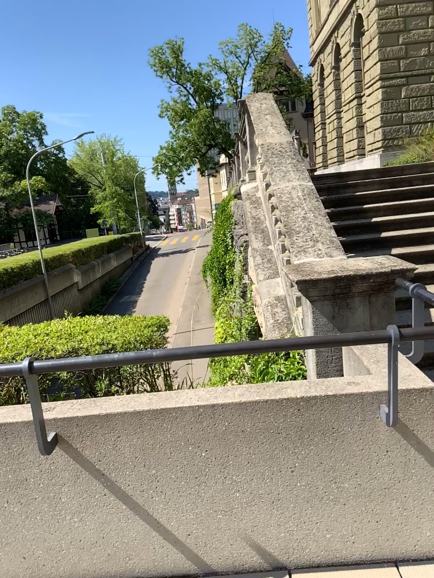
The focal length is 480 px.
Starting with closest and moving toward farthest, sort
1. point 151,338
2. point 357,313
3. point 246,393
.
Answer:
1. point 246,393
2. point 357,313
3. point 151,338

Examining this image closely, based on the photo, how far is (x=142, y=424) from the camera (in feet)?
6.45

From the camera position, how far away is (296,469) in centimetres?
198

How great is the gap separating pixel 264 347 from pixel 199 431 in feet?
2.03

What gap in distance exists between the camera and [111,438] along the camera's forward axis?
1.98 metres

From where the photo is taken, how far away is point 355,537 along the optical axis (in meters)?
2.04

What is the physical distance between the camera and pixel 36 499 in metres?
2.03

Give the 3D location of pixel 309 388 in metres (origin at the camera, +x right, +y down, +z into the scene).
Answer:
(0.38, 0.43, 1.98)

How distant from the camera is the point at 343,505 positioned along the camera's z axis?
2.01 metres

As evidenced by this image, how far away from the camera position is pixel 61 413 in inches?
77.9

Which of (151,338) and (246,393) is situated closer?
(246,393)

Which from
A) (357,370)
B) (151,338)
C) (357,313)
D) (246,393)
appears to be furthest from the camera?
(151,338)

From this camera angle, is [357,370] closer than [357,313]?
Yes

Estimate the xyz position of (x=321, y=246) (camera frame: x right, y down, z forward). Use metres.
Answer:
(0.71, -0.25, 3.24)

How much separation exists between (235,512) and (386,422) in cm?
73

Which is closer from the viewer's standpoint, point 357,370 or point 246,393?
point 246,393

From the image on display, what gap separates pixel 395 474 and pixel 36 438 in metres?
1.48

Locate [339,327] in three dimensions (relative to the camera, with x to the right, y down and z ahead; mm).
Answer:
(715, 260, 2799)

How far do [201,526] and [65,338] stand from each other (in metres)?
1.53

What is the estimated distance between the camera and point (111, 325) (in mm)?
3023

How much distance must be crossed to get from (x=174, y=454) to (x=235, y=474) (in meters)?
0.27

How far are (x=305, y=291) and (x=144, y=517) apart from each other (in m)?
1.42

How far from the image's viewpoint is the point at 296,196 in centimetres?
380
